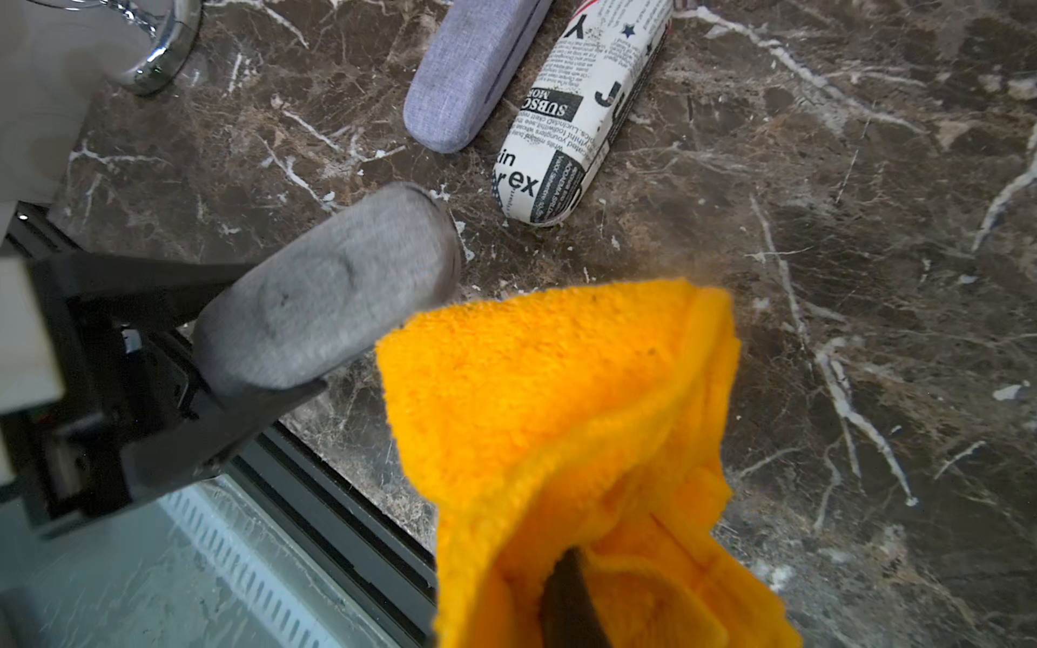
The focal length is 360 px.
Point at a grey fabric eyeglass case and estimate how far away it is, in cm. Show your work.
Pixel: (487, 30)
Opposite edges: (432, 43), (507, 83)
Size in pixels = sqrt((507 - 432)^2 + (83 - 43)^2) = 85 px
True size: about 6.1 cm
Distance from the camera = focal length * true size / size in pixels = 360 * 6.1 / 85 = 25.8 cm
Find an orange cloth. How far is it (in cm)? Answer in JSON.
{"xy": [556, 397], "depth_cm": 8.0}
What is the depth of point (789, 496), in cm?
20.2
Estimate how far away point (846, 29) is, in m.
0.21
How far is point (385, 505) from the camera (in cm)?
27.6
